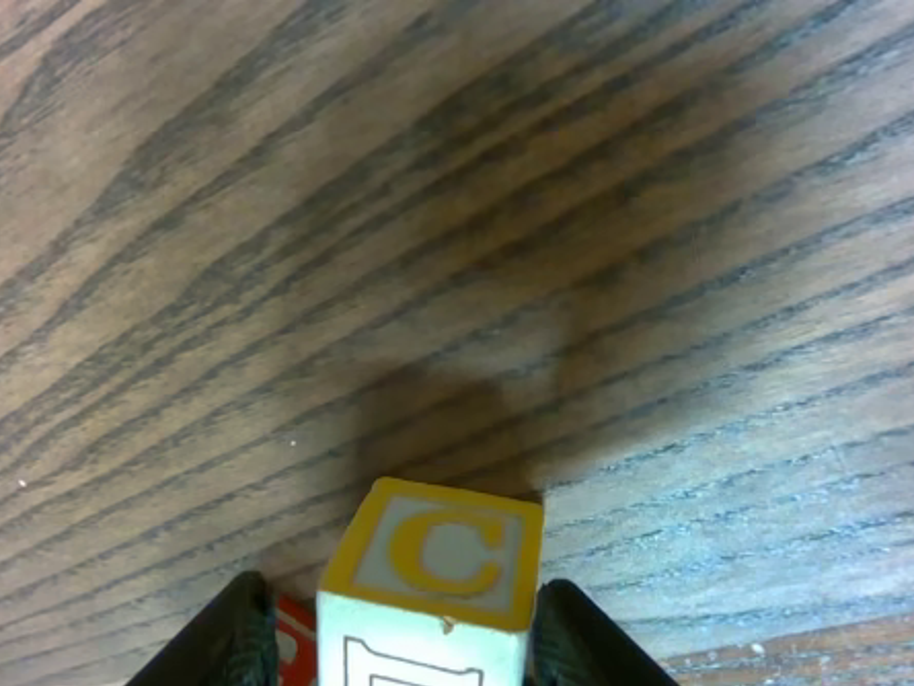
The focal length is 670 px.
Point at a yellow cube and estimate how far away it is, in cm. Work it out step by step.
Location: (430, 578)
Edges: (317, 601), (526, 631)
Span in the image = √((526 − 317)² + (631 − 601)²) = 211 px
Physical span ≈ 2.8 cm
Depth = focal length × physical span ÷ span in the image = 670 × 2.8 ÷ 211 = 8.9 cm
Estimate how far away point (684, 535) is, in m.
0.11
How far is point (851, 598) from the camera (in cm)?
10.5
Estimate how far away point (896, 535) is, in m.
0.10
